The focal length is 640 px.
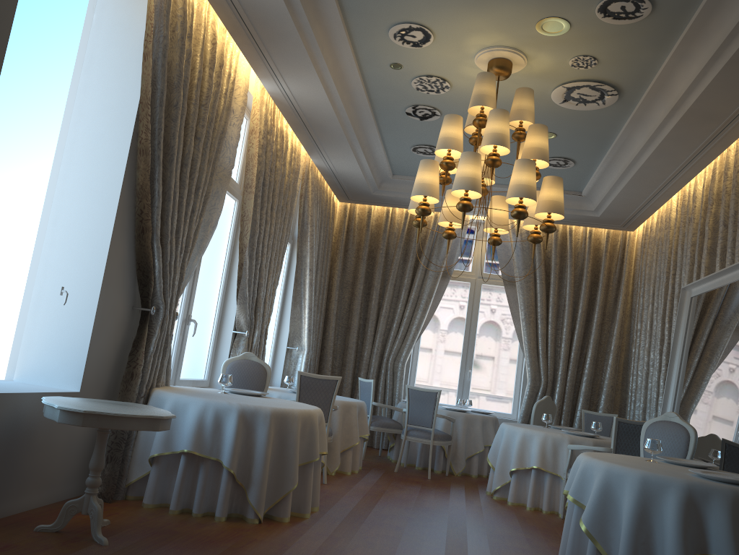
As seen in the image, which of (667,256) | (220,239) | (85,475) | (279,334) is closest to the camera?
(85,475)

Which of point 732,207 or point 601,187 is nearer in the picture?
point 732,207

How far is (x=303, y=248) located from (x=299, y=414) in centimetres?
483

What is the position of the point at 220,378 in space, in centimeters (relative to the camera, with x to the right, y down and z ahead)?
(-130, 88, 558)

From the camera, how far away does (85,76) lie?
16.4ft

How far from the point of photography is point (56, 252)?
480 cm

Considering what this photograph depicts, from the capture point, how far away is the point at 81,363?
4.62 metres

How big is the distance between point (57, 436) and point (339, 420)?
352cm

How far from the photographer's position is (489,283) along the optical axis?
1109cm

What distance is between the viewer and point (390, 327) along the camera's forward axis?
10853 mm

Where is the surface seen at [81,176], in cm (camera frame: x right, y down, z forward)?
(-219, -77, 487)

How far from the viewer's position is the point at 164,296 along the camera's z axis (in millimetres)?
5216

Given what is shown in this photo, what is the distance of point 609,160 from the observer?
8.14 metres

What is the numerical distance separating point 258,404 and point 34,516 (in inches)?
64.2

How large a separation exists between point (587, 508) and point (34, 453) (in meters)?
3.63

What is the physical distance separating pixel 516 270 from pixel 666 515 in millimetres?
6954

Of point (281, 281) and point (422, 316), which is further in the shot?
point (422, 316)

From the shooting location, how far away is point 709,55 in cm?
530

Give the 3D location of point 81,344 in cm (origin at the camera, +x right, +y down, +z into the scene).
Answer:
(-209, 48, 465)

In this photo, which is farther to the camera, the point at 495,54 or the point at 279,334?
the point at 279,334

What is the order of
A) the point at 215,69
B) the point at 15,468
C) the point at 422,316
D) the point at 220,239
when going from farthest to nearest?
the point at 422,316
the point at 220,239
the point at 215,69
the point at 15,468

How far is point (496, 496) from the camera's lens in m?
7.21

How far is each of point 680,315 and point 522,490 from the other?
2.62 metres
